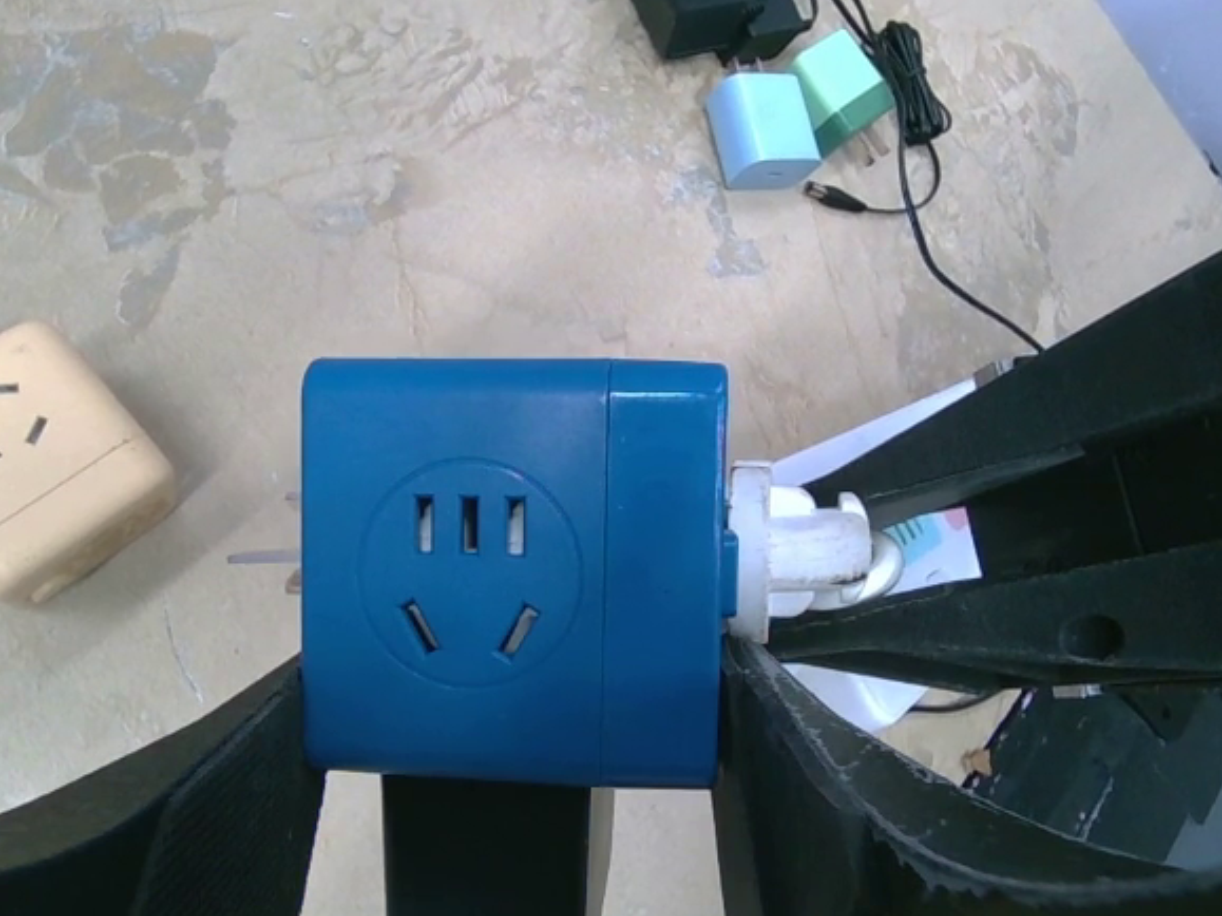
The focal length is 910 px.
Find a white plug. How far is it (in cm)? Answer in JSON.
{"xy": [817, 564], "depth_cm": 14.9}
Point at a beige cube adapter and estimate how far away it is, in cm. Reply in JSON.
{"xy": [9, 448], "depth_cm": 23.3}
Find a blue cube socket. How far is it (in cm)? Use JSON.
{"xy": [518, 543], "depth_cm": 12.1}
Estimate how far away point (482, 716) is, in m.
0.121
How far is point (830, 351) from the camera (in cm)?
42.4
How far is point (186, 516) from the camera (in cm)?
30.0
